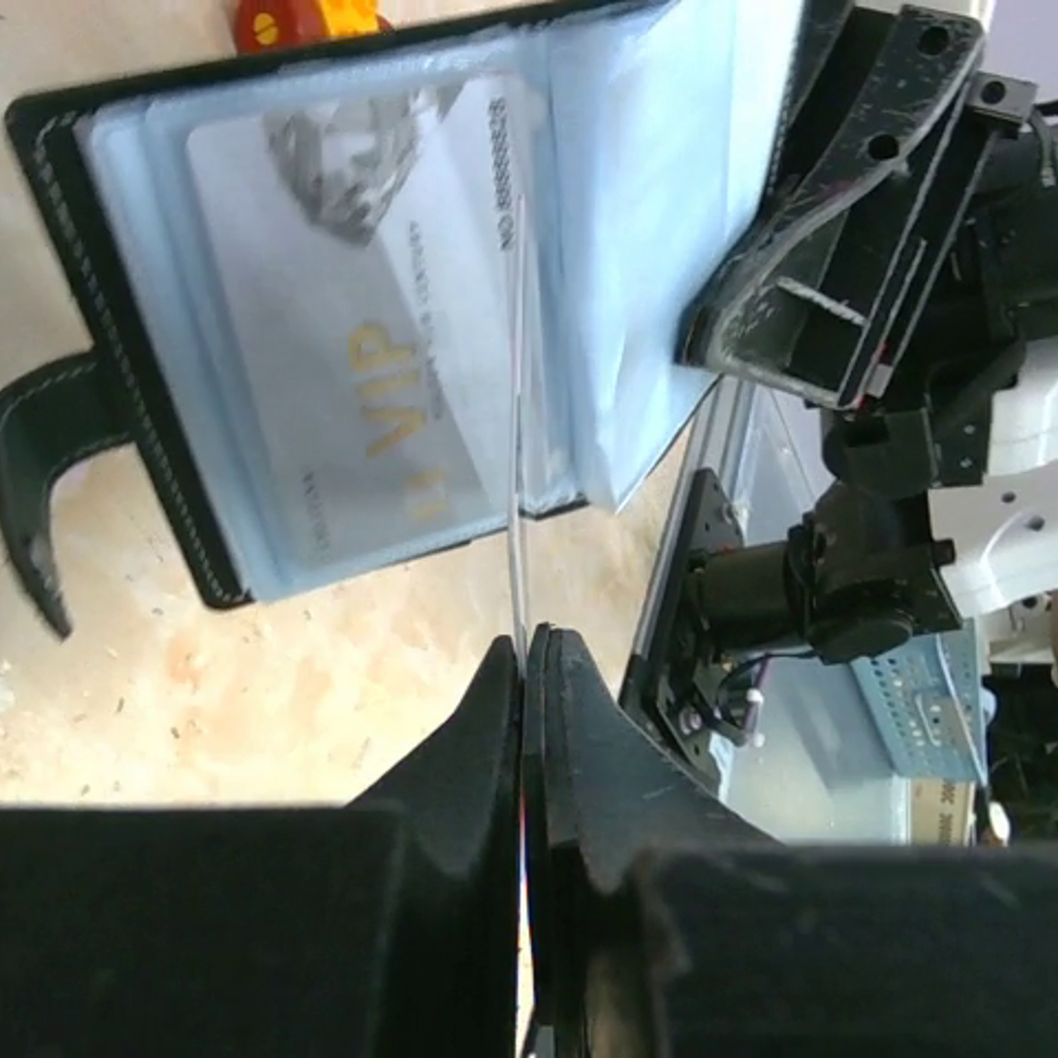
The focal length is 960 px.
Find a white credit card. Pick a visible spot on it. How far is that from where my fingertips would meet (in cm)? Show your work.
Where the fingertips would meet: pixel (540, 653), depth ≈ 14.9 cm
White credit card: pixel (351, 188), depth ≈ 14.0 cm
Ahead = object depth - fingertip depth = 14.0 - 14.9 = -0.9 cm
Right of the fingertips ≈ -2.8 cm
Down from the fingertips ≈ -6.9 cm
Straight-line distance = √(ahead² + right² + down²) = √((-0.9)² + (-2.8)² + (-6.9)²) = 7.5 cm
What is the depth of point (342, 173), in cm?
13.8
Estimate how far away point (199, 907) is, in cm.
3.2
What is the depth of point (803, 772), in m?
0.707
